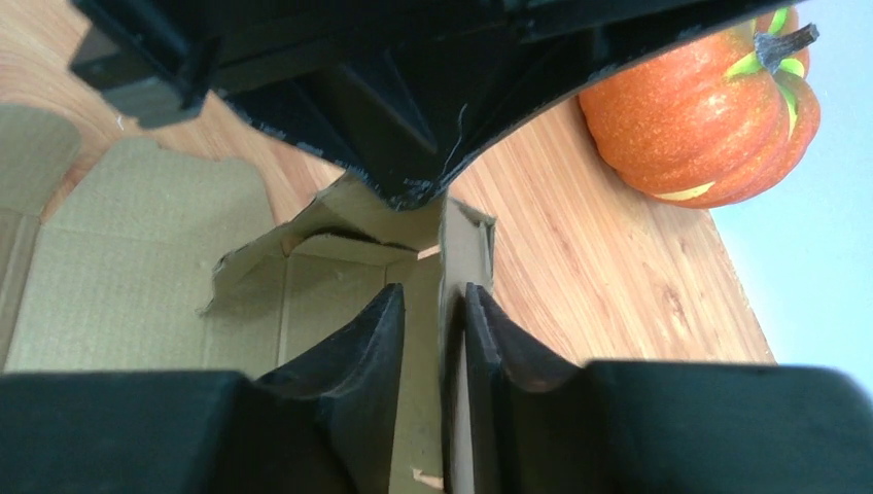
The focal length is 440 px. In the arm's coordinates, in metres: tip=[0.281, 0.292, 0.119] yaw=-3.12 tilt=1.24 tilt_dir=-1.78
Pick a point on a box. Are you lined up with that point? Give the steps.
Box: at (143, 287)
Going straight down, the gripper lands at: (414, 297)
Gap right in the picture ≈ -0.079 m
Gap up in the picture ≈ 0.013 m
Picture right, in the arm's axes = (cos(yaw), sin(yaw)) = (cos(-3.12), sin(-3.12)) = (-1.000, -0.022)
Picture up, in the arm's axes = (-sin(yaw), cos(yaw)) = (0.022, -1.000)
Move = gap right × picture right + gap up × picture up = -0.079 × (-1.000, -0.022) + 0.013 × (0.022, -1.000) = (0.079, -0.011) m
Target = tip + move = (0.281, 0.292) + (0.079, -0.011) = (0.360, 0.281) m
Distance to move = √(0.079² + (-0.011)²) = 0.080 m
Lined up (within 0.02 m)? 0.080 ≥ 0.02, so no
